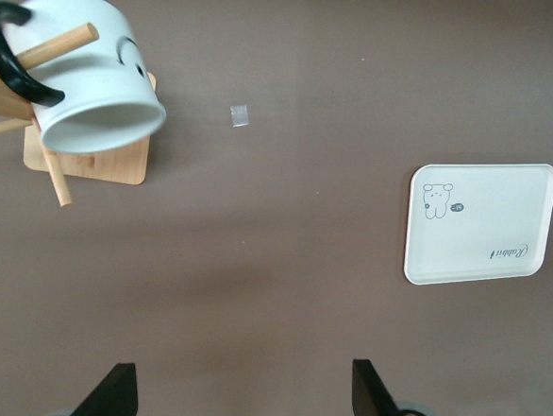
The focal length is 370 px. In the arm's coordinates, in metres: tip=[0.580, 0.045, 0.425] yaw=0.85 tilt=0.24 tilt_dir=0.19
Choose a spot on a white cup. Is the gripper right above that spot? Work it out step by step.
White cup: pixel (93, 99)
Going straight down, the gripper lands at: (212, 209)
Gap right in the image: about -0.082 m
Gap up in the image: about 0.130 m
Image right, in the arm's axes = (cos(yaw), sin(yaw)) = (cos(0.85), sin(0.85)) = (0.660, 0.751)
Image up, in the arm's axes = (-sin(yaw), cos(yaw)) = (-0.751, 0.660)
Move = gap right * image right + gap up * image up = -0.082 * (0.660, 0.751) + 0.130 * (-0.751, 0.660) = (-0.152, 0.024) m
Target = tip + move = (0.580, 0.045) + (-0.152, 0.024) = (0.428, 0.069) m
Distance to move = sqrt((-0.152)^2 + 0.024^2) = 0.154 m
Lined up (within 0.02 m)? 0.154 >= 0.02, so no
